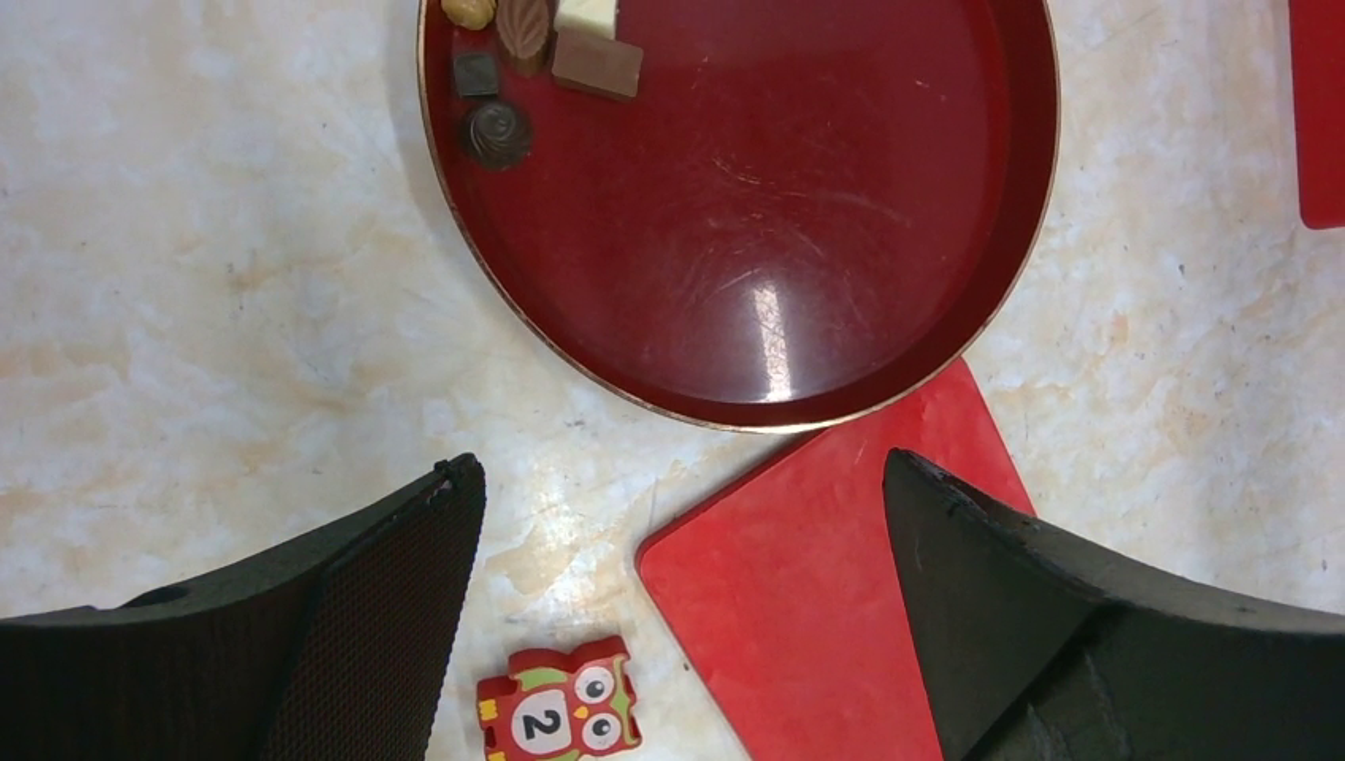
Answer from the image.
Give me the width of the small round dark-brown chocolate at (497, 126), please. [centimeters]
3.0 centimeters
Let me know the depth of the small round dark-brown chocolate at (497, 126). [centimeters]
27.8 centimeters
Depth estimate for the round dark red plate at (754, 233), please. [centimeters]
32.9 centimeters
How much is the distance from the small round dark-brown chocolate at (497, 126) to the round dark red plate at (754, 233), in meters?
0.125 meters
